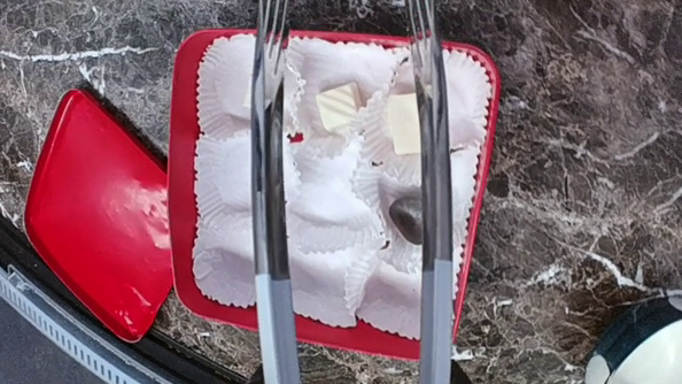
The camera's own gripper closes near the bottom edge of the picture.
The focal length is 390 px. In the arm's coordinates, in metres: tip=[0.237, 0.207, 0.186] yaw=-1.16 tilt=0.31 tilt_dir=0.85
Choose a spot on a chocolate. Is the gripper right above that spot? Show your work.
Chocolate: at (407, 213)
Spot straight below the gripper: (392, 220)
Offset right in the picture ~ 0.009 m
Offset up in the picture ~ 0.005 m
Picture right, in the arm's axes = (cos(yaw), sin(yaw)) = (cos(-1.16), sin(-1.16)) = (0.399, -0.917)
Picture up, in the arm's axes = (-sin(yaw), cos(yaw)) = (0.917, 0.399)
Move = offset right * picture right + offset up * picture up = 0.009 * (0.399, -0.917) + 0.005 * (0.917, 0.399) = (0.008, -0.006) m
Target = tip + move = (0.237, 0.207) + (0.008, -0.006) = (0.245, 0.201) m
Distance to move = sqrt(0.008**2 + (-0.006)**2) = 0.010 m
Lined up (within 0.02 m)? 0.010 < 0.02, so yes
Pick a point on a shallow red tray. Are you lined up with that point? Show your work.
Shallow red tray: at (95, 207)
Spot straight below the gripper: (392, 220)
Offset right in the picture ~ -0.265 m
Offset up in the picture ~ -0.007 m (measured in the arm's xy plane; from this camera angle, the point appears above the landing spot)
Picture right, in the arm's axes = (cos(yaw), sin(yaw)) = (cos(-1.16), sin(-1.16)) = (0.399, -0.917)
Picture up, in the arm's axes = (-sin(yaw), cos(yaw)) = (0.917, 0.399)
Move = offset right * picture right + offset up * picture up = -0.265 * (0.399, -0.917) + (-0.007) * (0.917, 0.399) = (-0.112, 0.240) m
Target = tip + move = (0.237, 0.207) + (-0.112, 0.240) = (0.125, 0.447) m
Distance to move = sqrt((-0.112)**2 + 0.240**2) = 0.265 m
Lined up (within 0.02 m)? 0.265 >= 0.02, so no
